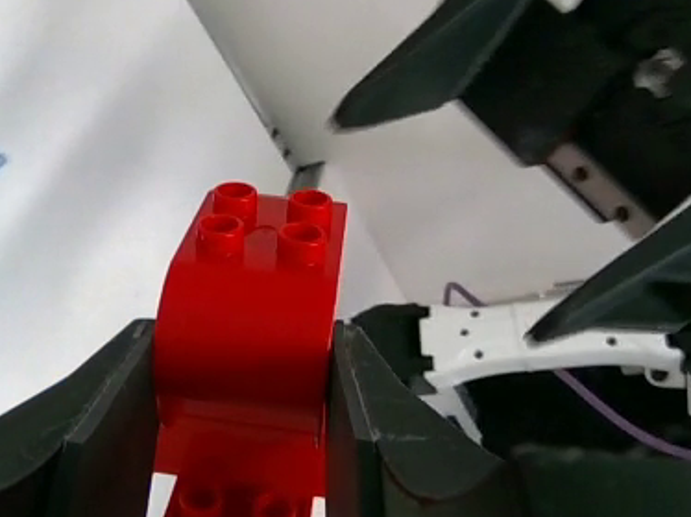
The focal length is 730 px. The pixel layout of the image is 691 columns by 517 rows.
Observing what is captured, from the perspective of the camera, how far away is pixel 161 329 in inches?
5.04

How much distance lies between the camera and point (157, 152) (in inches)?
23.51

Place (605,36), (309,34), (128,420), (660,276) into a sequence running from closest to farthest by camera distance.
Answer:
(128,420) < (660,276) < (605,36) < (309,34)

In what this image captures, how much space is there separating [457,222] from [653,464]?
898mm

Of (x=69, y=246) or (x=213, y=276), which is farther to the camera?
(x=69, y=246)

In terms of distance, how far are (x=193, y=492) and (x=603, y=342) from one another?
0.484m

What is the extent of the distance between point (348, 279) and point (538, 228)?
241 mm

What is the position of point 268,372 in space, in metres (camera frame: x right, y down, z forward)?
(-0.014, 0.020, 0.129)

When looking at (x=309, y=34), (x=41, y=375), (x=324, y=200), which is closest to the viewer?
(x=324, y=200)

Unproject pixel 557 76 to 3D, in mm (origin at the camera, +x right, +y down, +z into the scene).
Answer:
(73, -64, 263)

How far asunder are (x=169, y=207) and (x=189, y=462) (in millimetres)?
472

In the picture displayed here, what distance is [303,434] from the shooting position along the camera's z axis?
5.52 inches

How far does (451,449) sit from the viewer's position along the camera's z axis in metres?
0.085

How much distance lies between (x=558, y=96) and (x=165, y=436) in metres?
0.189

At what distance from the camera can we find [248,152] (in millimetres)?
741

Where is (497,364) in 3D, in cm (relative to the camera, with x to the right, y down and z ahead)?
(12.3, 8.7, 61.3)

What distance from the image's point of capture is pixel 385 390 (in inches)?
4.17

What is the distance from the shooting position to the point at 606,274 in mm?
206

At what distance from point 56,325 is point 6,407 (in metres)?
0.067

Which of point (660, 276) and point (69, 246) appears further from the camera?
point (69, 246)

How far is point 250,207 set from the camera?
153mm

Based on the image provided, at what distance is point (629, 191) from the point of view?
268 millimetres

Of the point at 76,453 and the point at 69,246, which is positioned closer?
the point at 76,453
